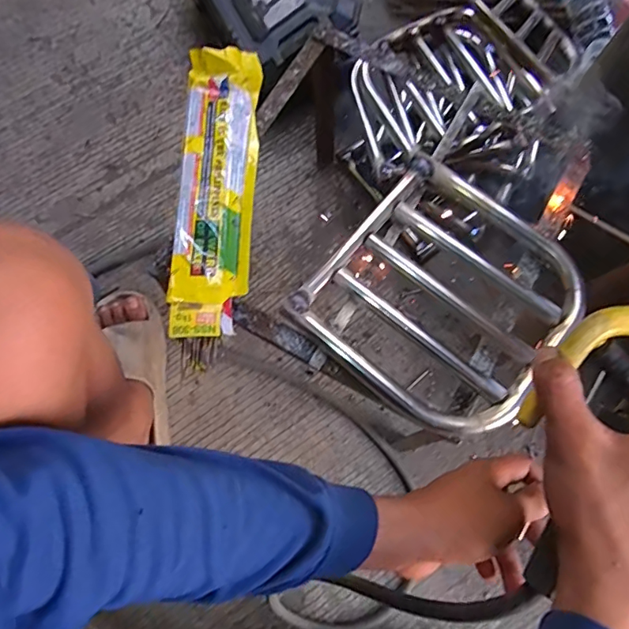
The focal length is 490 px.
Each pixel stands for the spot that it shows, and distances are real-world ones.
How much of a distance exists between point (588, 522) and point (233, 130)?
1.587 ft

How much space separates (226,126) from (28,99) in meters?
0.614

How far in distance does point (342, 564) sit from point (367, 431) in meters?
0.458

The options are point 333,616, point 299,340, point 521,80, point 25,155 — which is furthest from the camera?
point 25,155

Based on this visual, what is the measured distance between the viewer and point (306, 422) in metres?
0.768

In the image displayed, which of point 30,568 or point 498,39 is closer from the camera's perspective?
point 30,568

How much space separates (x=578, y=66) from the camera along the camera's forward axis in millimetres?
837

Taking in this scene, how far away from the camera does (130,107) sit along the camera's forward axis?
91.7 centimetres

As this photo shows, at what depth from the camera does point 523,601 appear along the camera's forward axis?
31.5 centimetres

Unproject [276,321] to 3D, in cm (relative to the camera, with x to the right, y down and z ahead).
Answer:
(-4.0, 0.7, 51.4)

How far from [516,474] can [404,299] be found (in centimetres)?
46.2

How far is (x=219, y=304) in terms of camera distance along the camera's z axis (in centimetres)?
48.4

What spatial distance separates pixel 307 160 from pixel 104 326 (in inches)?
17.70

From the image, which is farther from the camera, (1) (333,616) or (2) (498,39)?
(2) (498,39)

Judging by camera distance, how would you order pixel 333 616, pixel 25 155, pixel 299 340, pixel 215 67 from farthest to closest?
pixel 25 155 → pixel 333 616 → pixel 215 67 → pixel 299 340

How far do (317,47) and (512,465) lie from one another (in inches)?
20.07

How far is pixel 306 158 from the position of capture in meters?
0.889

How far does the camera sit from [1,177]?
0.885 m

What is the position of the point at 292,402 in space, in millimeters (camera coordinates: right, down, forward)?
(-34, 139, 776)

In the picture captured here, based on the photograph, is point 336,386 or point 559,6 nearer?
point 336,386

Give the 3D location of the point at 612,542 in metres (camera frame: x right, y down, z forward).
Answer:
(0.154, 0.118, 0.254)

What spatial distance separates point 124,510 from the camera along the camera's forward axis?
24.7 centimetres

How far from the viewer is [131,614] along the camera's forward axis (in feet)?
2.287
